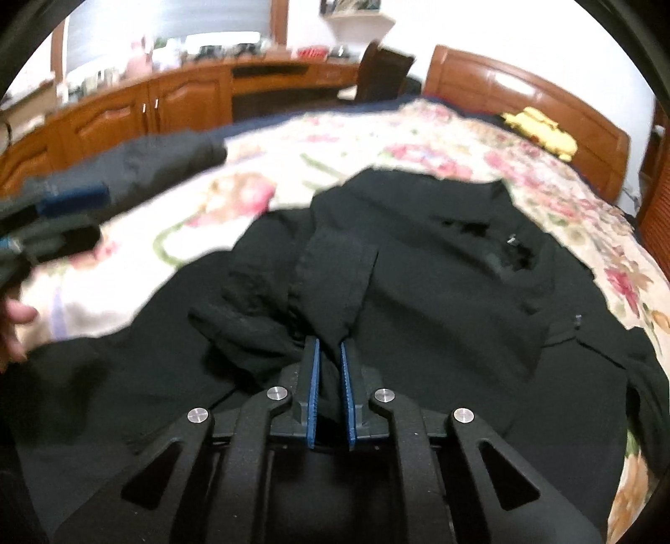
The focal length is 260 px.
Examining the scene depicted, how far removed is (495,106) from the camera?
105.8cm

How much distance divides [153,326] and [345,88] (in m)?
1.823

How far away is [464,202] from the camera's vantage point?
298 mm

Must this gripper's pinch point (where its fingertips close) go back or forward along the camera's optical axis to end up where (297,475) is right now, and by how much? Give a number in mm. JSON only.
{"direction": "back", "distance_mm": 26}

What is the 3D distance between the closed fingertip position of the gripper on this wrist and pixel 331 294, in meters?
0.028

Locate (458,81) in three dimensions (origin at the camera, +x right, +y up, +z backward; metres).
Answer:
(0.839, 1.255, -1.132)

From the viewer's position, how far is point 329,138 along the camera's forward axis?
0.527 meters

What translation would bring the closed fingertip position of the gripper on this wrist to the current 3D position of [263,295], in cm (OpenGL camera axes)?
(-3.7, 2.7, -1.1)

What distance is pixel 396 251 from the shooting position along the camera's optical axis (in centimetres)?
21.2

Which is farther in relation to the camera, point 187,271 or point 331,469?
point 187,271

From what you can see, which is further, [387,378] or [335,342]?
[387,378]

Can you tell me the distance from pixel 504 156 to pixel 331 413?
1035 mm

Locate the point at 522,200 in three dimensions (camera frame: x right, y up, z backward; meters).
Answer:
(0.420, 0.166, -0.419)

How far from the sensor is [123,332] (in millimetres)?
142

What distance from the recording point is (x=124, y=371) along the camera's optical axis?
12.1 cm

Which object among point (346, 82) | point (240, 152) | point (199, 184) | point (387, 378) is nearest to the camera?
point (387, 378)

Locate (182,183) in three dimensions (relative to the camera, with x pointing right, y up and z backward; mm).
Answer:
(-228, 148, -341)

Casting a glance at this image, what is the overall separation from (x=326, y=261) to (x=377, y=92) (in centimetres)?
130.3

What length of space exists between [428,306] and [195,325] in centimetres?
14.7

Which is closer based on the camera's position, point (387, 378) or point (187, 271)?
point (387, 378)

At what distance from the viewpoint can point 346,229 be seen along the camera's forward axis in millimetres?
224

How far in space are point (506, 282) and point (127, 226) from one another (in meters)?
0.449

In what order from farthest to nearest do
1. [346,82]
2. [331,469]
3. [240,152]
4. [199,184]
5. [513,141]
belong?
[346,82] → [513,141] → [240,152] → [199,184] → [331,469]

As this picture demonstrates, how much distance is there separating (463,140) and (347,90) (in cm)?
97.8

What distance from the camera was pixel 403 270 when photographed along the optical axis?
193 millimetres

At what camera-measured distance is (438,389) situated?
13.2 centimetres

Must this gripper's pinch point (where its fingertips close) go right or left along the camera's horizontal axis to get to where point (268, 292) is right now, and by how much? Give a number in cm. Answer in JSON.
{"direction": "left", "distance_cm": 3.4}
